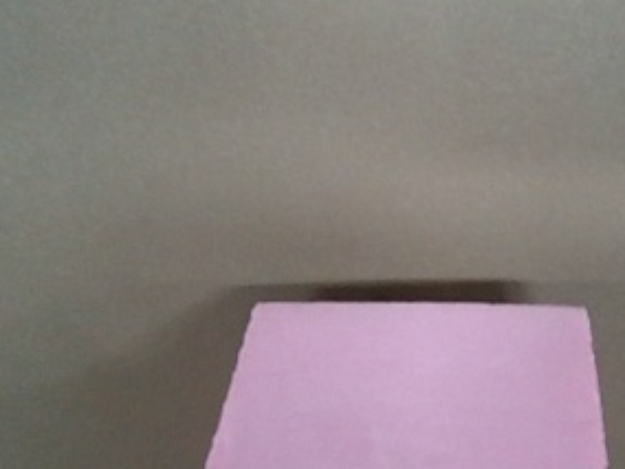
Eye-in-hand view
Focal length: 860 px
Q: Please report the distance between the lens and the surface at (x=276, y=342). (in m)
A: Roughly 0.150 metres from the viewpoint.
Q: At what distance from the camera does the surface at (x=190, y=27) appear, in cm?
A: Estimated at 16.0 centimetres.
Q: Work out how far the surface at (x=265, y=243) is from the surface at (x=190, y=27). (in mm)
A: Straight line: 42 millimetres.
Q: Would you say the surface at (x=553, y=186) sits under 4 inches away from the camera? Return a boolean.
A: False
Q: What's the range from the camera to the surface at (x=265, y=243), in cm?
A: The surface at (x=265, y=243) sits about 17.3 centimetres away.
